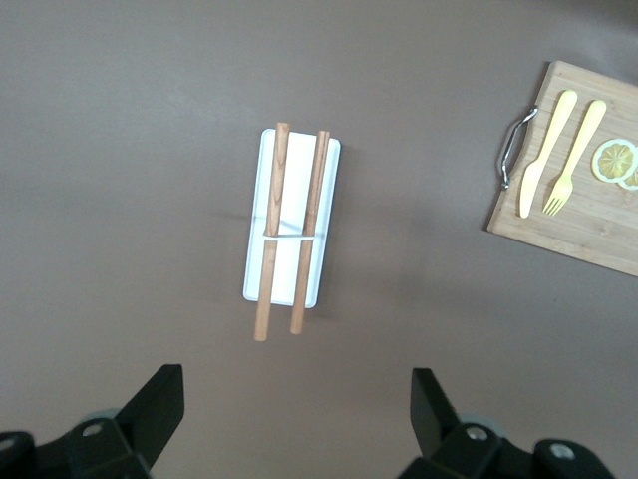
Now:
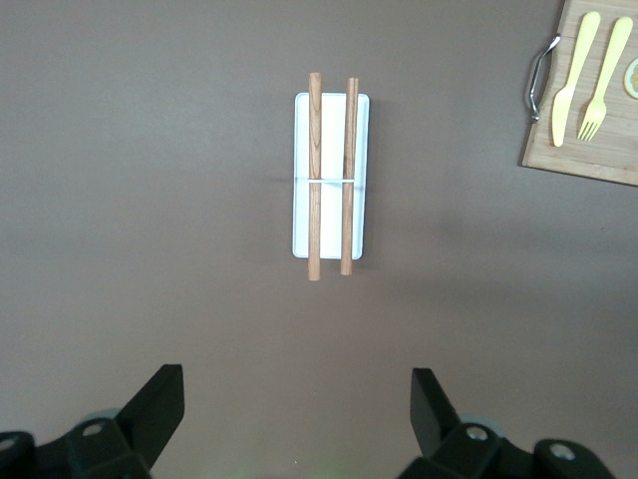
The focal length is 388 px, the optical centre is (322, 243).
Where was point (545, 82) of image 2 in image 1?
[518, 152]
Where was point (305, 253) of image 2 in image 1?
[256, 297]
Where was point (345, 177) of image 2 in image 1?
[305, 233]
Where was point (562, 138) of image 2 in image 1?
[528, 210]
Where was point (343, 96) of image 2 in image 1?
[313, 140]
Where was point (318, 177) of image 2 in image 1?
[275, 233]
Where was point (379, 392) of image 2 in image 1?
[319, 442]
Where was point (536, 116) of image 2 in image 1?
[506, 184]
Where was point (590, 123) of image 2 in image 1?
[556, 199]
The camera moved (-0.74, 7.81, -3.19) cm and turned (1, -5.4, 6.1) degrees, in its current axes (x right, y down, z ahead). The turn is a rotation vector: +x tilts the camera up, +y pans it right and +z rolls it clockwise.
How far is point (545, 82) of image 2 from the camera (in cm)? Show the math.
Same point in image 1: (518, 152)
Lens distortion: small
With the camera's turn undone = (518, 152) rotated by (-1, 5.4, -6.1) degrees = (554, 131)
Shift in y = 131 - 82 = 49 px
Pixels from centre = 131 - 243 = -112 px
Depth = (focal length × move down - pixels from centre × move ahead) / shift = (388 × 7.81 - (-112) × (-3.19)) / 49 = (3030.28 - 357.28) / 49 = 2673 / 49 = 54.6 cm
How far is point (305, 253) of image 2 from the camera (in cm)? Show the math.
Same point in image 1: (256, 297)
Lens distortion: small
With the camera's turn undone = (256, 297) rotated by (-1, 5.4, -6.1) degrees = (299, 308)
Shift in y = 308 - 253 = 55 px
Pixels from centre = 308 - 243 = 65 px
Depth = (focal length × move down - pixels from centre × move ahead) / shift = (388 × 7.81 - 65 × (-3.19)) / 55 = (3030.28 - (-207.35)) / 55 = 3237.63 / 55 = 58.9 cm
